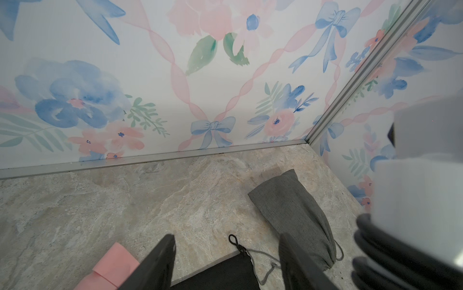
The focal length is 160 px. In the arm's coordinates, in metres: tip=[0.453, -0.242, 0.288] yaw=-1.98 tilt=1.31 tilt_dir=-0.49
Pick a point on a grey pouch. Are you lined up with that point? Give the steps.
Grey pouch: pixel (288, 206)
Spot straight below the gripper: below the picture
Gap right in the picture ≈ 0.215 m
Gap up in the picture ≈ 0.164 m
Picture right, in the arm's axes = (cos(yaw), sin(yaw)) = (cos(-1.98), sin(-1.98)) = (-0.398, -0.917)
Picture up, in the arm's axes = (-sin(yaw), cos(yaw)) = (0.917, -0.398)
Move = gap right × picture right + gap up × picture up = 0.215 × (-0.398, -0.917) + 0.164 × (0.917, -0.398) = (0.065, -0.262) m
New position = tip + move = (0.453, -0.242) + (0.065, -0.262) = (0.518, -0.504) m
Length of the move = √(0.065² + (-0.262)²) = 0.270 m
Lined up (within 0.02 m)? 0.270 ≥ 0.02, so no
